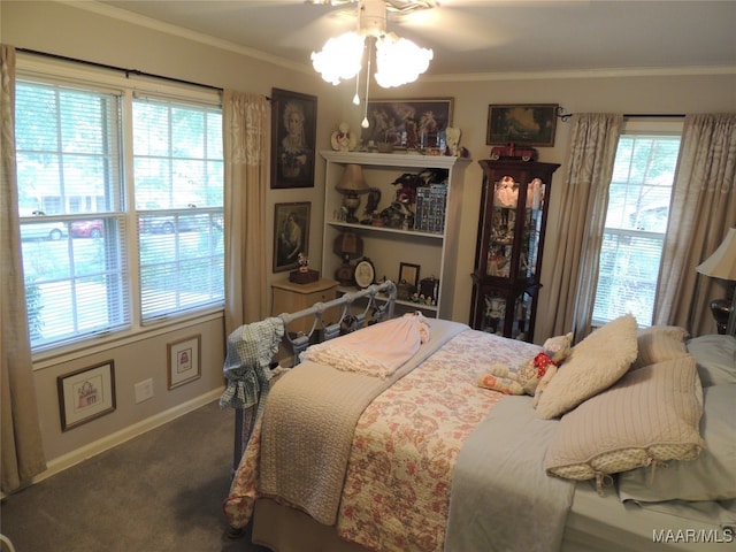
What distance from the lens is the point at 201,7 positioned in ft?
8.15

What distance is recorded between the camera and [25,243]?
2.44 meters

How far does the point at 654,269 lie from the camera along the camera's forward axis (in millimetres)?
3482

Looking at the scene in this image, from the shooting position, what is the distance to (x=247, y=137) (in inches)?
134

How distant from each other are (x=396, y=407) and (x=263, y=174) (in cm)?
222

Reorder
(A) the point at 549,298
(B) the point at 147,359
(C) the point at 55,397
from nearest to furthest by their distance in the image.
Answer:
(C) the point at 55,397 < (B) the point at 147,359 < (A) the point at 549,298

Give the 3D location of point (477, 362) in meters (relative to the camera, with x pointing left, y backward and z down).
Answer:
(-0.55, -2.47, 0.44)

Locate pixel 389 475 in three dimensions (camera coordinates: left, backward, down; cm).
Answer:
(-8, -179, 72)

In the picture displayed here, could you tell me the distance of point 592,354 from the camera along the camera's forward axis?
2010 millimetres

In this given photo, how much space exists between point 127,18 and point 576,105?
291cm

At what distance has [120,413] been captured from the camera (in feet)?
9.79

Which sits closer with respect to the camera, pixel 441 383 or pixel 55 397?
pixel 441 383

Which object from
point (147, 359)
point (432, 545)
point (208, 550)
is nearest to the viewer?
point (432, 545)

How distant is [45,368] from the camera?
101 inches

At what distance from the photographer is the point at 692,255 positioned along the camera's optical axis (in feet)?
10.4

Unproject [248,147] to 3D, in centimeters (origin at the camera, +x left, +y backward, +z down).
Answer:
(82, -340, -89)

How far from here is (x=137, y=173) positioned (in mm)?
2881

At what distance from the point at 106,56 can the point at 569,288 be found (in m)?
3.28

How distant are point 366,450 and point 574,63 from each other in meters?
2.84

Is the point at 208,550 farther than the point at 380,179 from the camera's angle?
No

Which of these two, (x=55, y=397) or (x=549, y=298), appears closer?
(x=55, y=397)

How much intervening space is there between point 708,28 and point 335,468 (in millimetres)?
2611

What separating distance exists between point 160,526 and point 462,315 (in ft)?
8.81
